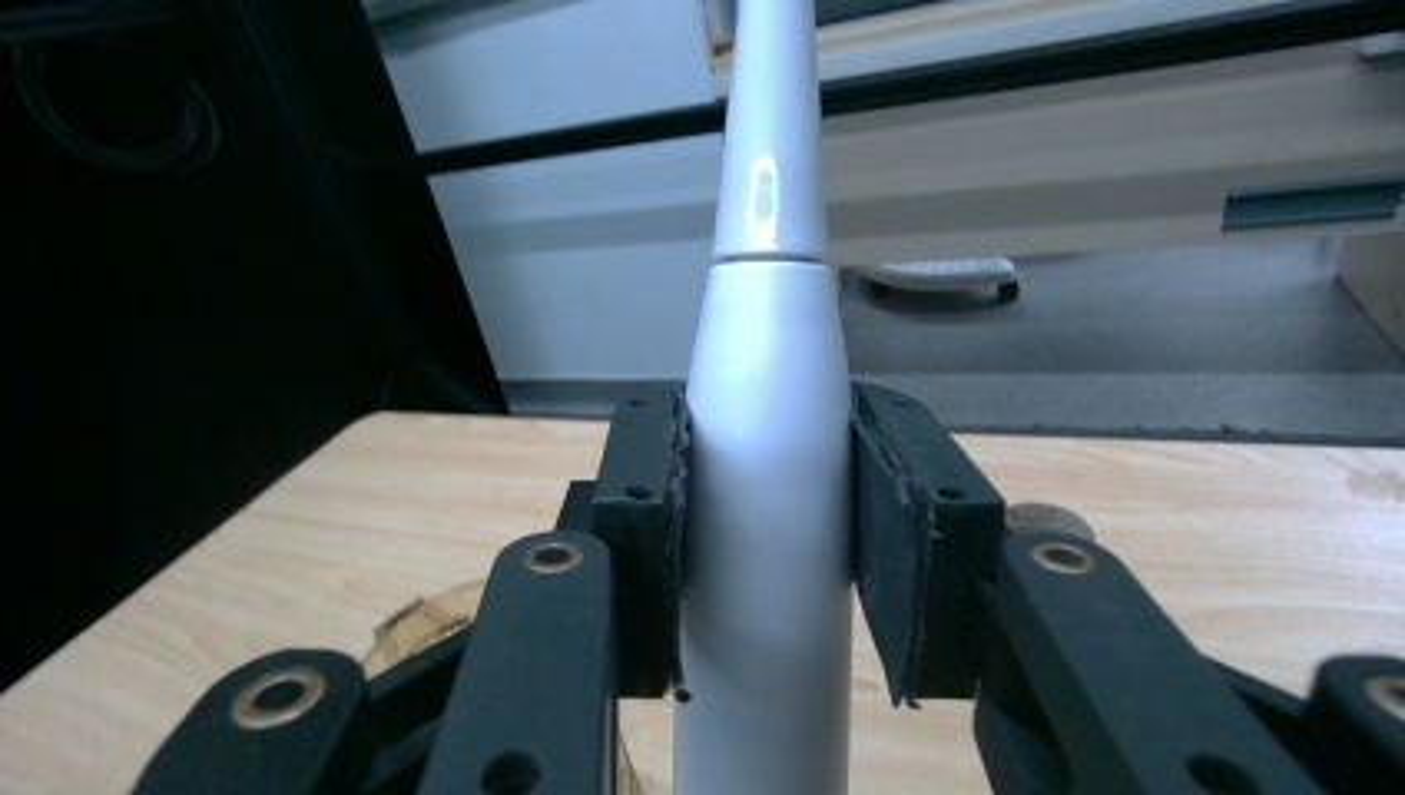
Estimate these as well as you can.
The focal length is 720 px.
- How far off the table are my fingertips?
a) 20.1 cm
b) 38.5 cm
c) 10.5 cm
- a)
